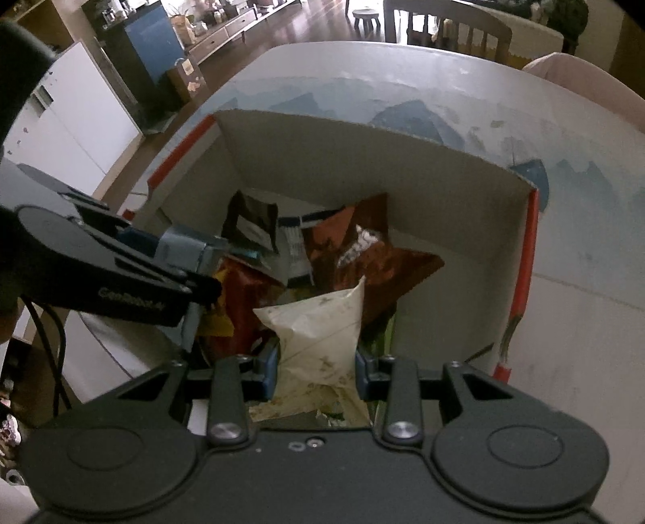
Question: Work out how far the spot at pixel 102,223 is from the camera's viewpoint. Use metres.
Answer: Approximately 0.153 m.

Question: If I'm looking through this camera, how far away is the crinkled cream packet at 318,334, in metres?
Answer: Maybe 0.129 m.

Question: Is the spot at pixel 551,209 less than 0.1 m from the camera? (Y/N)
Answer: N

Question: Distance of the spot at pixel 391,294 from the lens, in metres?
Answer: Its depth is about 0.198 m.

Question: The spot at pixel 462,86 is how far from the camera, in metres?
Answer: Estimated at 0.373 m.

Question: How far does the camera sit from the spot at pixel 181,90, in metres?
Answer: Depth: 1.793 m.

Question: Which has the lower depth value, the spot at pixel 466,90 or the spot at pixel 510,228?
Answer: The spot at pixel 510,228 is closest.

